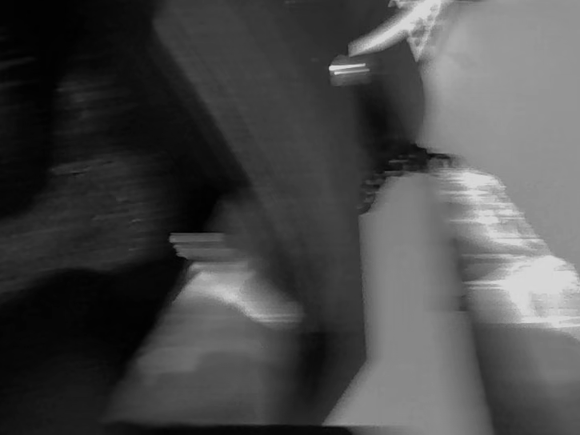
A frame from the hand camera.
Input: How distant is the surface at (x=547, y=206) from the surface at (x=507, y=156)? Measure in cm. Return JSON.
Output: {"result_cm": 4}
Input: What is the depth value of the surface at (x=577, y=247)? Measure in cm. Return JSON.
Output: {"result_cm": 30}
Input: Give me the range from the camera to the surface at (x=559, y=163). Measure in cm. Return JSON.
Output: {"result_cm": 32}
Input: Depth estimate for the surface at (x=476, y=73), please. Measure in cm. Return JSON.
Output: {"result_cm": 37}
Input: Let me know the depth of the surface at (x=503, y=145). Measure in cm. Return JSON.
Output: {"result_cm": 34}
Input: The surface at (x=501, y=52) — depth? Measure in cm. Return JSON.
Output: {"result_cm": 36}
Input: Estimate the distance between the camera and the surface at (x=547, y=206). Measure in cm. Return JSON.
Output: {"result_cm": 32}
